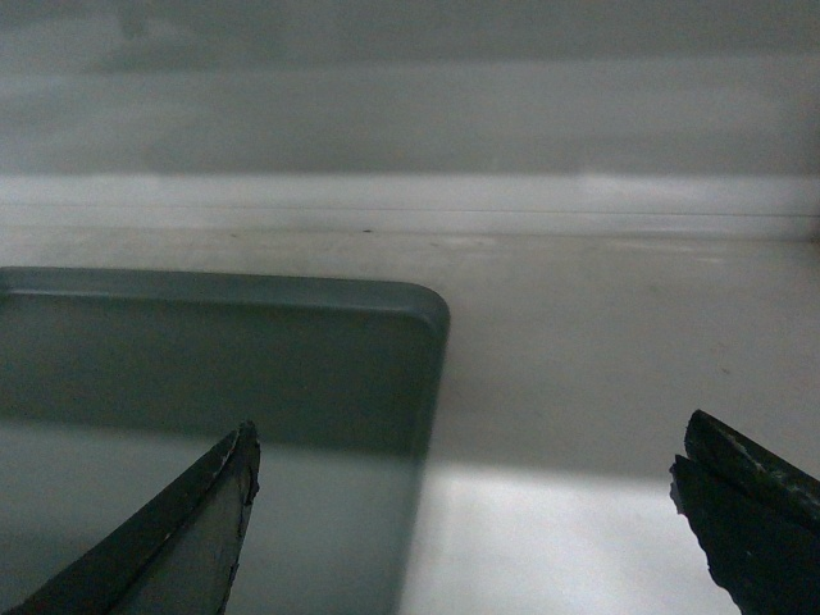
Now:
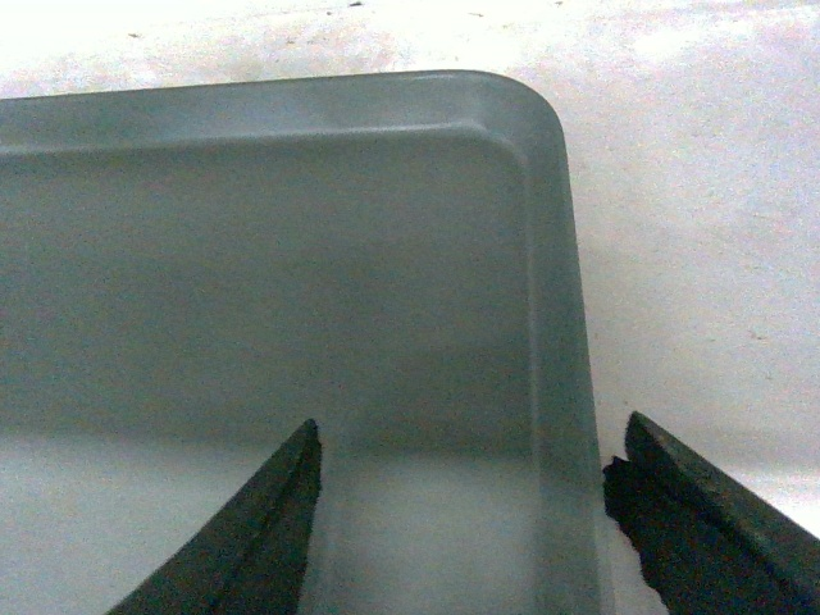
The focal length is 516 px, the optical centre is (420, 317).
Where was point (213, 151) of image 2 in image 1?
[281, 309]
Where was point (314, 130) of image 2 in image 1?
[337, 302]
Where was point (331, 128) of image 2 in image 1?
[346, 302]
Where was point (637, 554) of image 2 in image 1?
on the gripper
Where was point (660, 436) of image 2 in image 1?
on the gripper
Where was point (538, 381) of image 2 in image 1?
[432, 427]
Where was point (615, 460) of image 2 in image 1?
on the gripper
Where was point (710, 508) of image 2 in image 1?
on the gripper
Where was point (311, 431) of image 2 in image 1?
on the gripper
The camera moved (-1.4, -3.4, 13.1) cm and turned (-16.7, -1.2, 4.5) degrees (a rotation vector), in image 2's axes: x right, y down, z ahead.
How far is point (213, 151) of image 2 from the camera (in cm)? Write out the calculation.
Match in image 1: (281, 309)
Lens distortion: small
With the camera's turn undone = (281, 309) rotated by (16.7, 1.2, -4.5) degrees = (280, 165)
Parallax in x = 280 - 213 = 67 px
Pixels from centre = 280 - 420 = -140 px
Depth = (focal length * move right - pixels from centre * move ahead) / parallax = (516 * (-1.4) - (-140) * 13.1) / 67 = (-722.4 - (-1834)) / 67 = 1111.6 / 67 = 16.6 cm
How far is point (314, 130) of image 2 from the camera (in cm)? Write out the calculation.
Match in image 1: (337, 302)
Lens distortion: small
With the camera's turn undone = (337, 302) rotated by (16.7, 1.2, -4.5) degrees = (337, 153)
Parallax in x = 337 - 314 = 23 px
Pixels from centre = 337 - 420 = -83 px
Depth = (focal length * move right - pixels from centre * move ahead) / parallax = (516 * (-1.4) - (-83) * 13.1) / 23 = (-722.4 - (-1087.3)) / 23 = 364.9 / 23 = 15.9 cm
